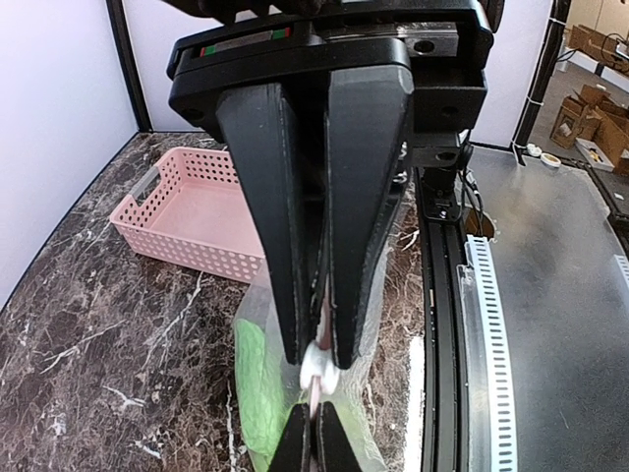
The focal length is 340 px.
**Question:** Could you check if the surface at (x=527, y=110) is closer to the camera than 30 centimeters? Yes or no?
**Answer:** No

**Question:** In terms of distance to the camera, which is greater: the surface at (x=117, y=296) or the surface at (x=187, y=57)?
**Answer:** The surface at (x=117, y=296)

**Question:** Next, the distance between the surface at (x=554, y=450) and the surface at (x=595, y=203).
**Answer:** 61.7 centimeters

**Question:** From the camera, how far is the surface at (x=595, y=203)?
**Answer:** 61.0 centimeters

